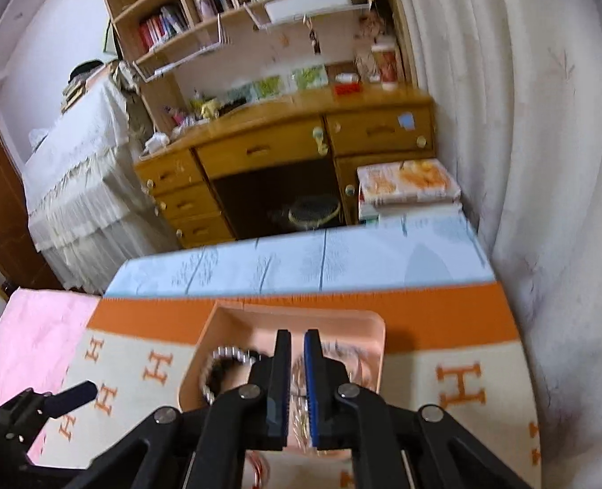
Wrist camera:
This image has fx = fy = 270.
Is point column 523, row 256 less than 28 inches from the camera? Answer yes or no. yes
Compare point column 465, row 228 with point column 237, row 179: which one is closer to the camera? Point column 465, row 228 and point column 237, row 179 differ in depth, and the closer of them is point column 465, row 228.
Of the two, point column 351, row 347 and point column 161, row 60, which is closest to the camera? When point column 351, row 347 and point column 161, row 60 are compared by distance to the camera, the closer is point column 351, row 347.
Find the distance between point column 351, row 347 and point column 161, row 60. Point column 351, row 347 and point column 161, row 60 are 59.3 inches apart.
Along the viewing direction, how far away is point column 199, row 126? Looking through the camera, point column 199, row 126 is about 43.7 inches away.
